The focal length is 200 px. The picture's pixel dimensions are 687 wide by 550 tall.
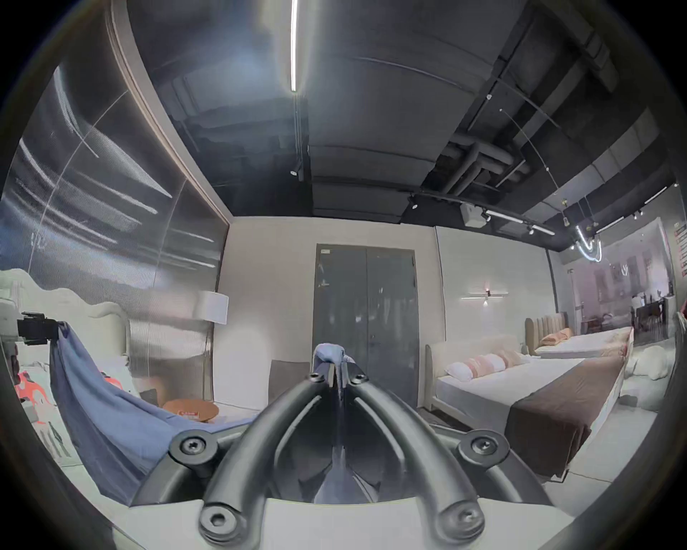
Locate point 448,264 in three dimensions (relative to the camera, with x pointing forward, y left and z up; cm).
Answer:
(293.8, -165.5, 18.5)

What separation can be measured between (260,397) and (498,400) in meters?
2.622

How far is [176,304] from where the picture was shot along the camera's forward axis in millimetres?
1629

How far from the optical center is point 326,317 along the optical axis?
258.5 centimetres

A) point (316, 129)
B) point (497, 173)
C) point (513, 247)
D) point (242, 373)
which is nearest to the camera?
point (316, 129)

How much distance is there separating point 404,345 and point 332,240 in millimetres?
1781

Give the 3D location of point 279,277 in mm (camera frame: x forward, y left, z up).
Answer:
(2651, 854, -20)

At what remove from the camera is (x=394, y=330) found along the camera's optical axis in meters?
2.625

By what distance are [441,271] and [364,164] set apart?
1964 mm

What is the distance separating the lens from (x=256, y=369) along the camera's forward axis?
7.459 ft

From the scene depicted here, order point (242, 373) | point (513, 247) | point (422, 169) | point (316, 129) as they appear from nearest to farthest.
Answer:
point (316, 129)
point (422, 169)
point (242, 373)
point (513, 247)

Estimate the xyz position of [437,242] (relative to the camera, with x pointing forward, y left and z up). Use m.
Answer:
(3.028, -1.516, 0.534)

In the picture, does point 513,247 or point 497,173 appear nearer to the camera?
point 497,173

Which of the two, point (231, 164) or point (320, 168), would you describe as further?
point (231, 164)

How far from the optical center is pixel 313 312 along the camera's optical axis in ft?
8.464

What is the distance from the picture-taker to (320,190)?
7.837ft

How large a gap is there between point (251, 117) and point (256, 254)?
188.7 cm

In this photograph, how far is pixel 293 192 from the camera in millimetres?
3022

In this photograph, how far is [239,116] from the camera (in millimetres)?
1834

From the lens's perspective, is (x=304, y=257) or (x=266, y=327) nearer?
(x=266, y=327)

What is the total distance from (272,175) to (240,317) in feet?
7.744

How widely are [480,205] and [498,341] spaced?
6.828 feet

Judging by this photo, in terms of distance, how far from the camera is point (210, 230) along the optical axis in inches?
89.56
